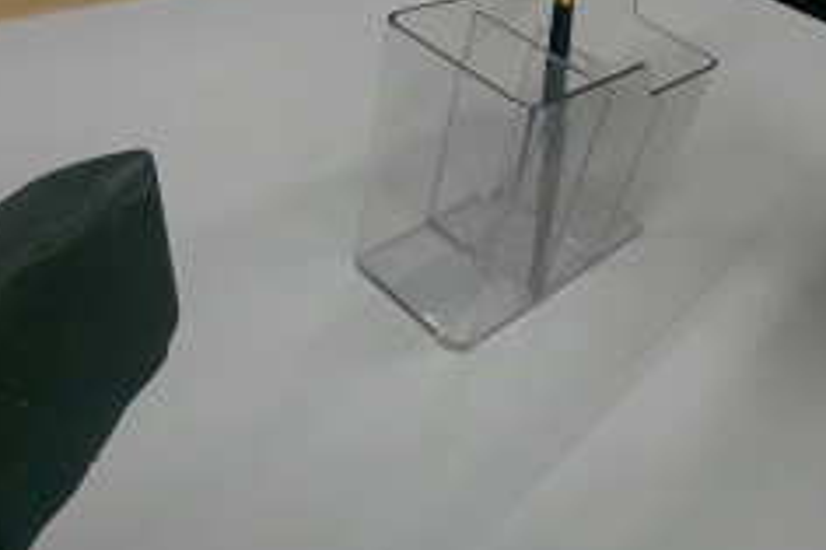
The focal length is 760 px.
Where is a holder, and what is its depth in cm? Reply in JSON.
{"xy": [512, 176], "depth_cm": 22.1}
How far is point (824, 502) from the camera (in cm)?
24.9
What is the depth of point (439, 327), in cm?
26.9
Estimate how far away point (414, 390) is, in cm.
25.0
